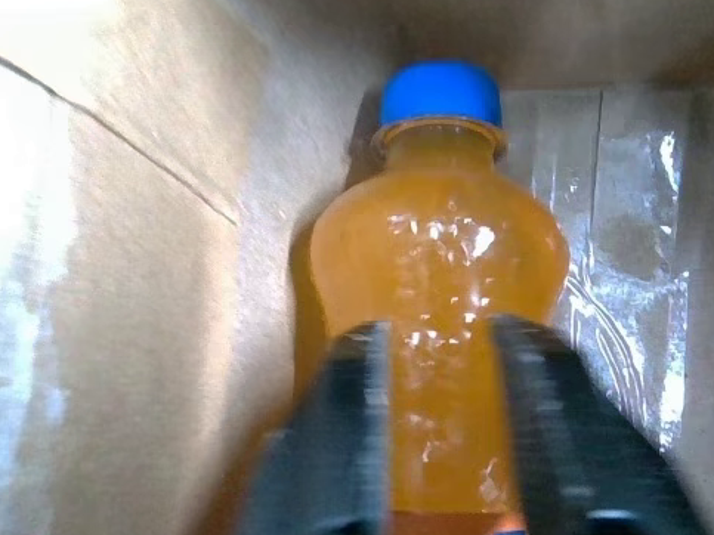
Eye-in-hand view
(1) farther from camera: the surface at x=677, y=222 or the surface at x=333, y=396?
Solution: The surface at x=677, y=222.
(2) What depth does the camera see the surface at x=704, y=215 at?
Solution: Roughly 5.4 in from the viewpoint.
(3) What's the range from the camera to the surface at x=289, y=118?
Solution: The camera is 5.6 in from the surface at x=289, y=118.
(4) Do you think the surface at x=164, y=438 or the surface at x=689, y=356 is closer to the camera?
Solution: That's the surface at x=164, y=438.
